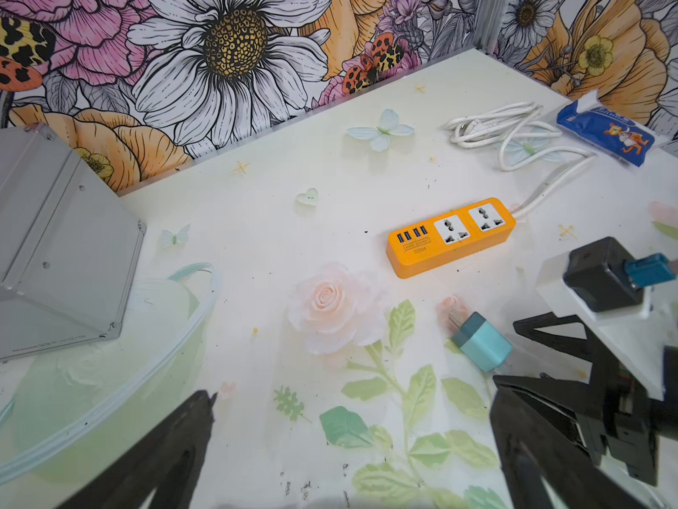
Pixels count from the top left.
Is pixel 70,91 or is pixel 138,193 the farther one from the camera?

pixel 138,193

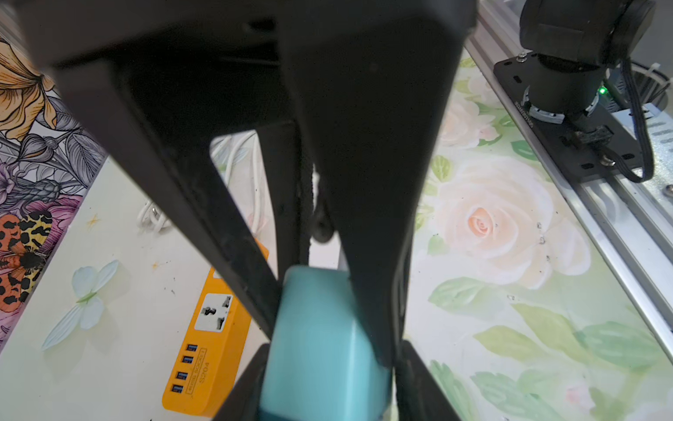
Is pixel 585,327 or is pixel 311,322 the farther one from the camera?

pixel 585,327

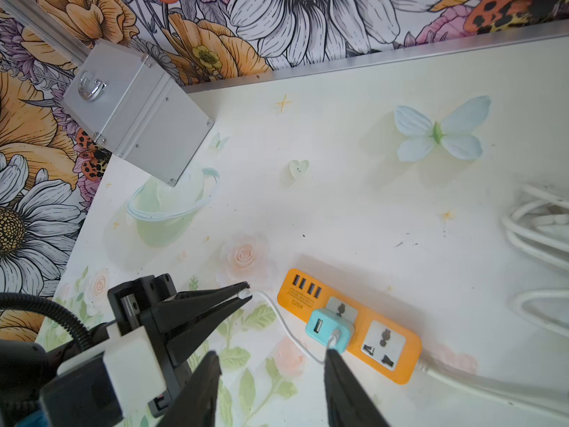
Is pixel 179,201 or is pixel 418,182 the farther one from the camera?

pixel 179,201

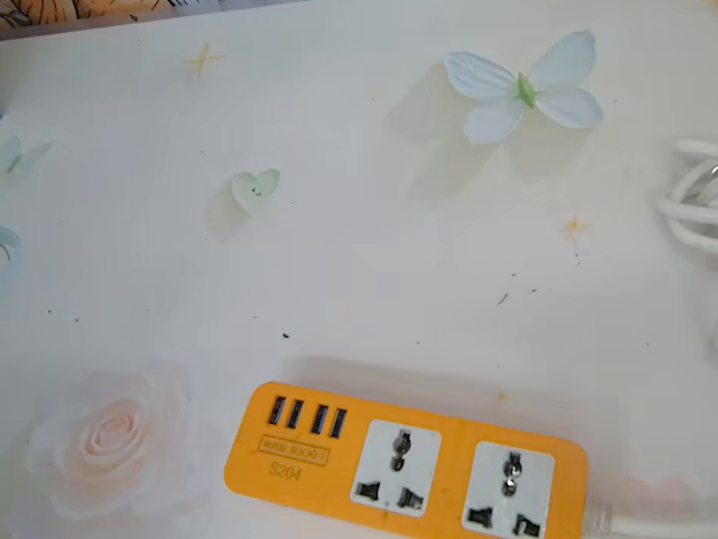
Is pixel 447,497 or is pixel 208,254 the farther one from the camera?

pixel 208,254

